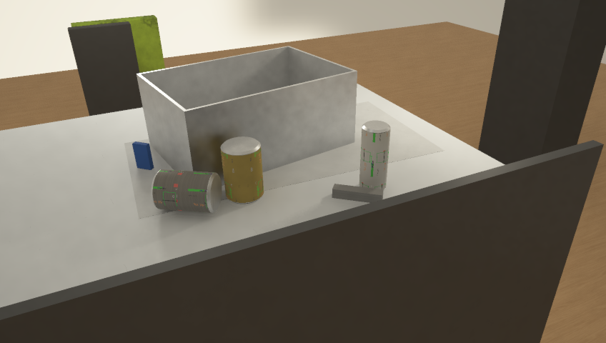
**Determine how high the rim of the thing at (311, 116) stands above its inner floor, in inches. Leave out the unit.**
6.6

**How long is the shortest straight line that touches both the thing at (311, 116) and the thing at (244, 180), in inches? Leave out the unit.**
0.8

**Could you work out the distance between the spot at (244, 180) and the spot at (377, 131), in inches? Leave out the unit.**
10.2

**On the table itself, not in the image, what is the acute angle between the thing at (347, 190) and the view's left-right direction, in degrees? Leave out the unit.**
15

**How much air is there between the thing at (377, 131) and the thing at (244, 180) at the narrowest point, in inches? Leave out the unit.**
7.5

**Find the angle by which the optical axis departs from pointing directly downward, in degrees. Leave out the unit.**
61

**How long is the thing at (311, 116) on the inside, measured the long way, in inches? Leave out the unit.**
15.4

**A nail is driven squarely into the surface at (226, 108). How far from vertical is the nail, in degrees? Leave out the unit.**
90

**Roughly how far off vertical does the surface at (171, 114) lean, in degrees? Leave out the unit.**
0

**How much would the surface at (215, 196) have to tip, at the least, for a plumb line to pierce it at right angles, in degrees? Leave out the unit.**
90

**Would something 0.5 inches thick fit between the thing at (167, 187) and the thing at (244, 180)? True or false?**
false

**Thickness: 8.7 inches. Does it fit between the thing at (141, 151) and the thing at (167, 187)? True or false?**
false

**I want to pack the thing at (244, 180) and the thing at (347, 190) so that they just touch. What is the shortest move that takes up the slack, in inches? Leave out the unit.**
5.2

